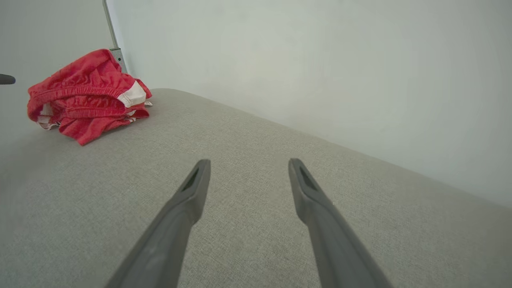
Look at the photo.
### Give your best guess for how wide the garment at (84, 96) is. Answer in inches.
Approx. 4.9 inches.

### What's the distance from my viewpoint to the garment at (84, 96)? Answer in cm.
Approx. 31.4 centimetres.

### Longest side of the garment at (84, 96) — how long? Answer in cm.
Approx. 19.8 centimetres.

